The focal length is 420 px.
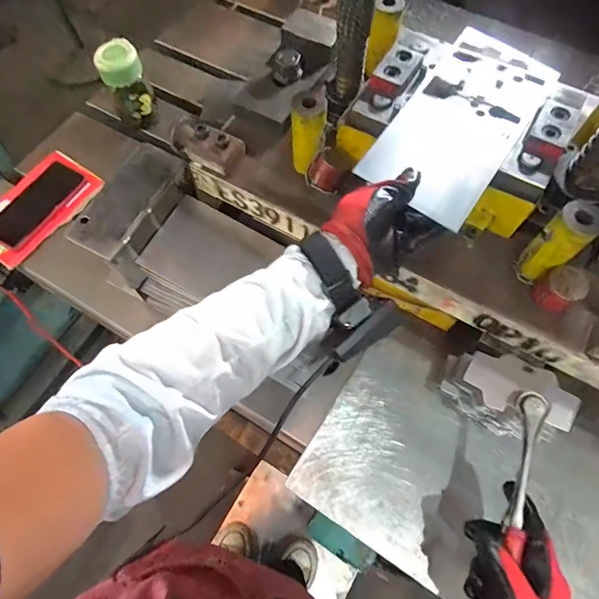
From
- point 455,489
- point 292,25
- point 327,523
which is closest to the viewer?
point 455,489

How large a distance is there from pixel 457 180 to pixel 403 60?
0.572 feet

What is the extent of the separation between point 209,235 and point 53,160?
33.5 cm

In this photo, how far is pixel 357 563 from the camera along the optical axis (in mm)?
1122

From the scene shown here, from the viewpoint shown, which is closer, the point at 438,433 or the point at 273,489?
the point at 438,433

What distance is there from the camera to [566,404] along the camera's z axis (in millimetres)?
432

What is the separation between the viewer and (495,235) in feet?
1.63

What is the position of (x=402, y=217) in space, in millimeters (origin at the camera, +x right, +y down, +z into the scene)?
(104, -83, 426)

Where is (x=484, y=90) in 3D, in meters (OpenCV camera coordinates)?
(0.213, -0.241, 0.484)

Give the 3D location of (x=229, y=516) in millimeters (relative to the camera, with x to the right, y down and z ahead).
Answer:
(-212, 652, 1265)

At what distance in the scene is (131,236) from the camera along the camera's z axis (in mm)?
523

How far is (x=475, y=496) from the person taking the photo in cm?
50.7

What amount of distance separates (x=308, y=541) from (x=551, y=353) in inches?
39.09

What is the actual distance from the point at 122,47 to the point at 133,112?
10.4cm

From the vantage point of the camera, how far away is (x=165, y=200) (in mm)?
555

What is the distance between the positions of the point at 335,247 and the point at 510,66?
34.7cm

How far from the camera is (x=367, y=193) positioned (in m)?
0.38

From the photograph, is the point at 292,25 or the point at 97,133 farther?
the point at 97,133

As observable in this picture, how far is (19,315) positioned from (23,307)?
27 mm

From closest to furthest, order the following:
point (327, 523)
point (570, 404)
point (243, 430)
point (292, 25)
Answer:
point (570, 404) → point (292, 25) → point (327, 523) → point (243, 430)

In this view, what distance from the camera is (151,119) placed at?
767 millimetres

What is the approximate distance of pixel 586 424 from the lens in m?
0.55
